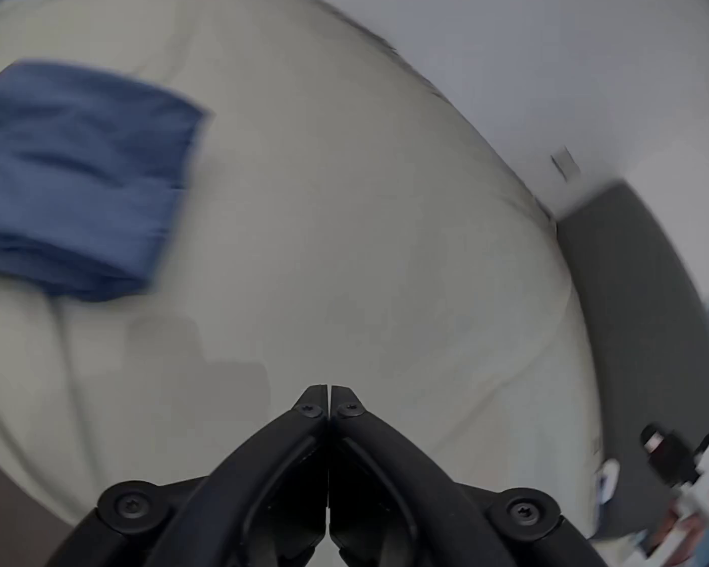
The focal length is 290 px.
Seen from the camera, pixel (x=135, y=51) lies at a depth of 19.9 cm.
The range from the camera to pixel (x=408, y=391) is 26.5 cm.
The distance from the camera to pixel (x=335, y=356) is 23.3 cm.
